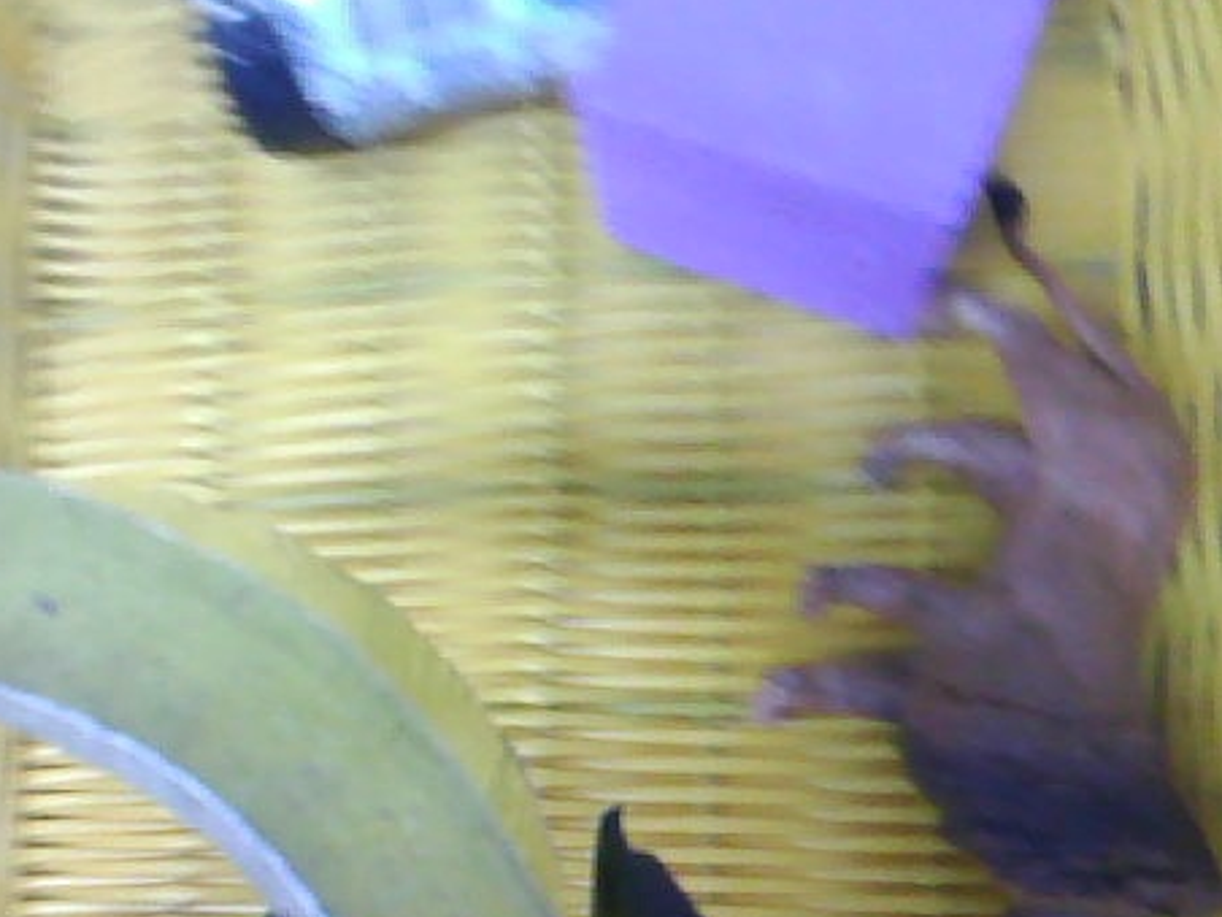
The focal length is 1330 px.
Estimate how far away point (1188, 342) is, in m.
0.229
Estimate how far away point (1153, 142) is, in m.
0.239
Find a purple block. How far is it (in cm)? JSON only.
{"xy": [793, 139], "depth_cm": 19.5}
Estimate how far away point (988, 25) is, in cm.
19.0
